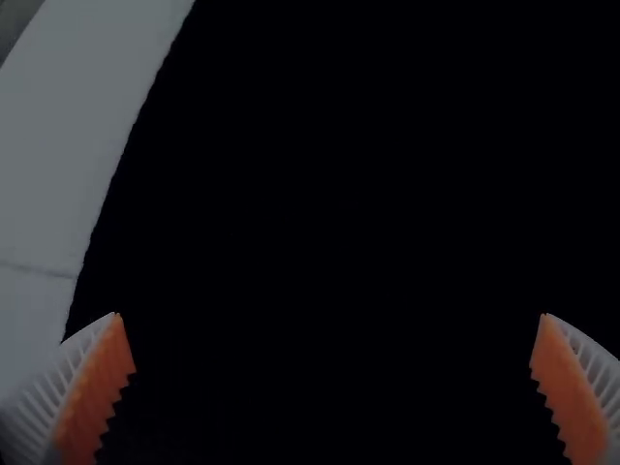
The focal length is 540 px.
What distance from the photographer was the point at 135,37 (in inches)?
17.10

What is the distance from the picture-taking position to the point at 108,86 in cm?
40.8

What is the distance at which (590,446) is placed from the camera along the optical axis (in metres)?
0.090

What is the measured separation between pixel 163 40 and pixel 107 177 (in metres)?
0.149

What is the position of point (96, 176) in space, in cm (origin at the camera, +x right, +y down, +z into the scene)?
(-18.7, -5.0, 37.1)

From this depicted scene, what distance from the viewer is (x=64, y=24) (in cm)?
44.7

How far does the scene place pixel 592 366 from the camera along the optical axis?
10.2 cm

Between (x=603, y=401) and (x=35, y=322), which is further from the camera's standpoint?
(x=35, y=322)

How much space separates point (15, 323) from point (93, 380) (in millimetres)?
284

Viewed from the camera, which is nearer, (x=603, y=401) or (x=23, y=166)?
(x=603, y=401)

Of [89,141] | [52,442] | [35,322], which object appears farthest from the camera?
[89,141]

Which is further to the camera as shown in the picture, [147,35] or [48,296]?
[147,35]

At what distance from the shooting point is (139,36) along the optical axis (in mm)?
435

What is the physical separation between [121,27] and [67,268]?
0.250 m

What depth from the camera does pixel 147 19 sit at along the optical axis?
17.51 inches

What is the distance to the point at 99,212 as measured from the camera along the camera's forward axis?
1.177 ft

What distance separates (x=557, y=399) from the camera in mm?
112

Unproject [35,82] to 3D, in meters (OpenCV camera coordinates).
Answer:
(-0.292, -0.153, 0.412)

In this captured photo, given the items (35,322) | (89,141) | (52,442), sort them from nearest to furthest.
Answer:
(52,442), (35,322), (89,141)

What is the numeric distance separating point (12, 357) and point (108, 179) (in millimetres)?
158

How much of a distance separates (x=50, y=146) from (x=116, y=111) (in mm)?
66

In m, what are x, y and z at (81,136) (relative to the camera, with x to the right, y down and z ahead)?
(-0.212, -0.087, 0.386)

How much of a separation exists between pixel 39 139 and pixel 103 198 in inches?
4.02
